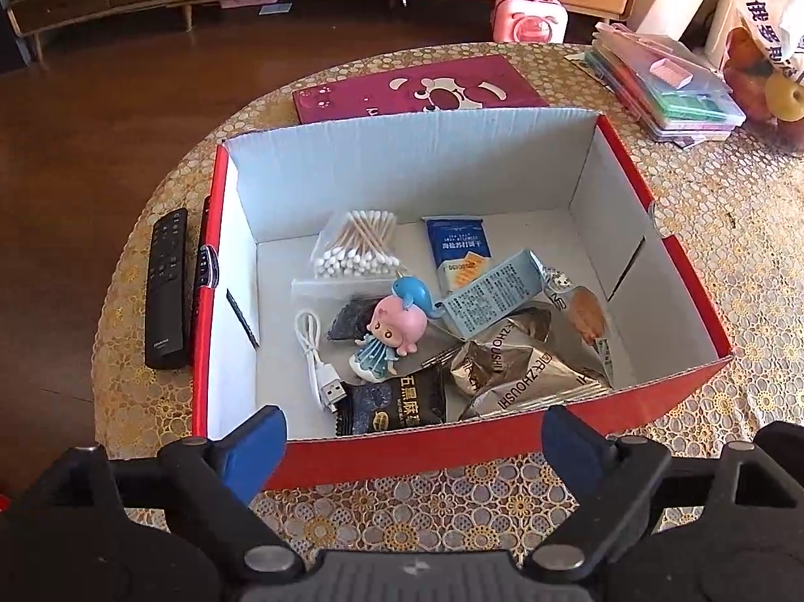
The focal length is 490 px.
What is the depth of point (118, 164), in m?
1.18
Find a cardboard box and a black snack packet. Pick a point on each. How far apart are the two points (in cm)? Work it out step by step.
Cardboard box: at (552, 179), depth ≈ 38.6 cm
Black snack packet: at (413, 399), depth ≈ 29.3 cm
Gap in the image plane ≈ 19.5 cm
Depth gap = 38.6 − 29.3 = 9.3 cm
Straight-line distance = √(gap in the image plane² + depth gap²) = √(19.5² + 9.3²) = 21.6 cm
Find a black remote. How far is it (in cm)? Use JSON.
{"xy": [164, 292], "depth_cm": 34.2}
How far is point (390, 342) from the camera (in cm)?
30.4
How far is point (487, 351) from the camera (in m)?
0.30
